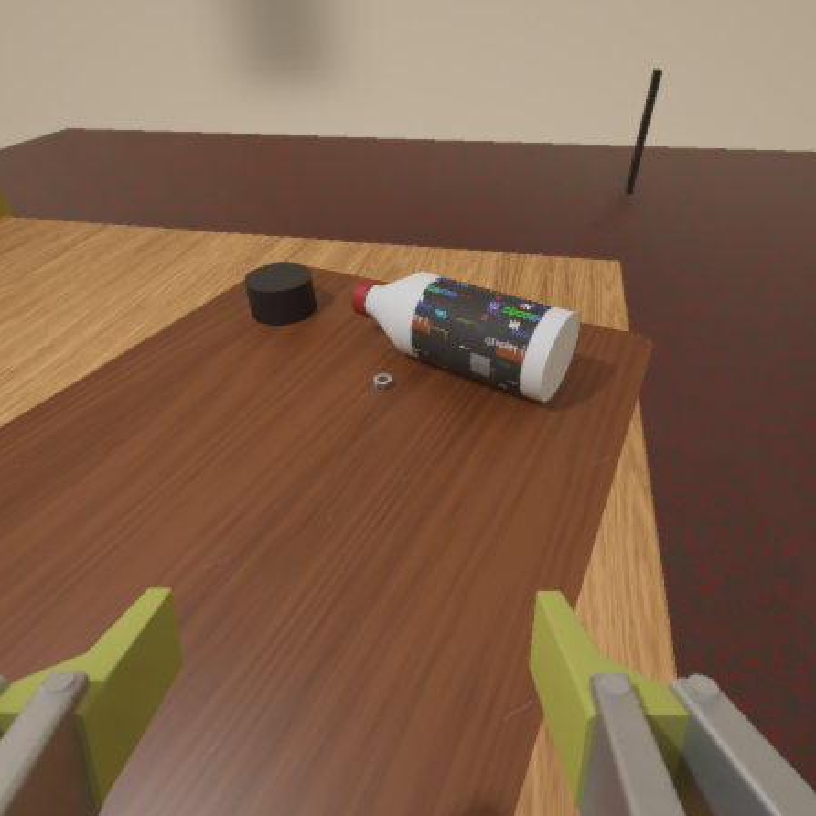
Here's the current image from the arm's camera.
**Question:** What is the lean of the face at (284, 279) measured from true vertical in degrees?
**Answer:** Around 90°.

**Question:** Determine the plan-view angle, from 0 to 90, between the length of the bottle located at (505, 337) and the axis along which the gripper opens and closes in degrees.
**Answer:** Around 35°.

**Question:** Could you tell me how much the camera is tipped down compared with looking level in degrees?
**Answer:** Around 38°.

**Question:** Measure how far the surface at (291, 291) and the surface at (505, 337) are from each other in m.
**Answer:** Around 0.213 m.

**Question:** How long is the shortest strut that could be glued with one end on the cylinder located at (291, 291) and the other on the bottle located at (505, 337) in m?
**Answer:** Around 0.061 m.

